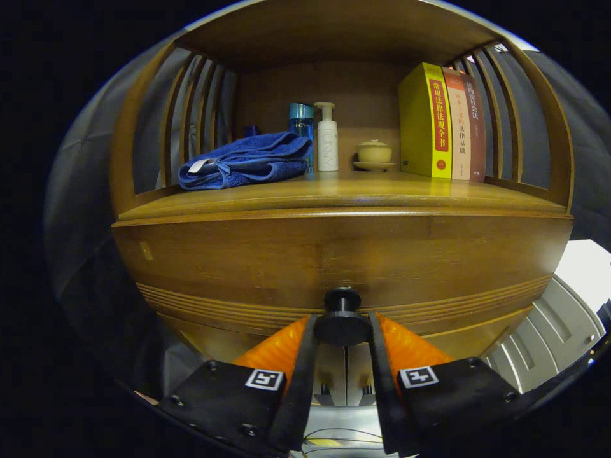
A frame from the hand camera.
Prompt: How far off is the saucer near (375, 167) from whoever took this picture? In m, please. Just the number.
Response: 0.431

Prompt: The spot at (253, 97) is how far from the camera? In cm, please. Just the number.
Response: 47.4

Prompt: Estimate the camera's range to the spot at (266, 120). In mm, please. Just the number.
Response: 497

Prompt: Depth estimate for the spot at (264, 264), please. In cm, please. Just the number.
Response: 15.3

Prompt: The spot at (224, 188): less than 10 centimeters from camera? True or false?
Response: False.

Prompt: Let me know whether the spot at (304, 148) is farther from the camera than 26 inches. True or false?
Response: False.

